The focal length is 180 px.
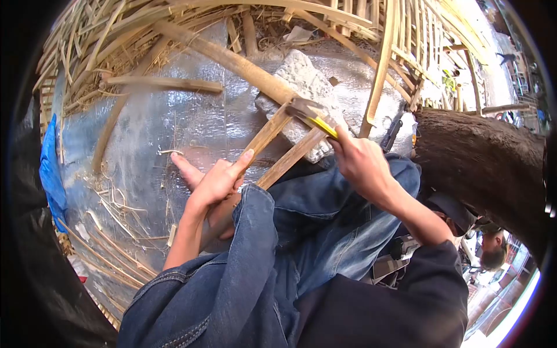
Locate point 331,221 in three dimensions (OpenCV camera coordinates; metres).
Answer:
(0.098, 0.107, 0.355)

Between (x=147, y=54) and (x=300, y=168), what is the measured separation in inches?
21.79

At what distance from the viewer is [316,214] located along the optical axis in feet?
1.145

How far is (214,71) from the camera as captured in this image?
1.202 ft

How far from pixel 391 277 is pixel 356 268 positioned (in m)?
0.278

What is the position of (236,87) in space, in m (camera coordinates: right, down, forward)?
(-0.117, -0.204, 0.388)

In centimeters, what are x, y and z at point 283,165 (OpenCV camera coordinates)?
(-0.3, -1.0, 33.2)

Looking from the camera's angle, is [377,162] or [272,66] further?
[272,66]

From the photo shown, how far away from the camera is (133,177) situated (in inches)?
14.68

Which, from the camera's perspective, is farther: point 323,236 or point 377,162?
point 323,236

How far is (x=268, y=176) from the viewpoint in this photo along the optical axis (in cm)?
33.3

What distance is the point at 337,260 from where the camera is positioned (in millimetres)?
356

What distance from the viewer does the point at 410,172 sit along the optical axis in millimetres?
327

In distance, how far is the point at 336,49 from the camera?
0.413 meters

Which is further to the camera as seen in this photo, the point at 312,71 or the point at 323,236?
the point at 323,236

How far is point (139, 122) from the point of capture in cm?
35.3

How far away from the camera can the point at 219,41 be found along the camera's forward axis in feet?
1.166

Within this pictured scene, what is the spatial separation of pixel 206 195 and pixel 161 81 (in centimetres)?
33.1

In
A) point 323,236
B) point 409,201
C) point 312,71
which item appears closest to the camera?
point 409,201

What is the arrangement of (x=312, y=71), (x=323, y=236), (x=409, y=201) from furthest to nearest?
(x=323, y=236)
(x=312, y=71)
(x=409, y=201)

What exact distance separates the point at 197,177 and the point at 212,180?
0.321 ft

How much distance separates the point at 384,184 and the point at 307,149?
0.507 ft

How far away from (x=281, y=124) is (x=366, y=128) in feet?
0.761
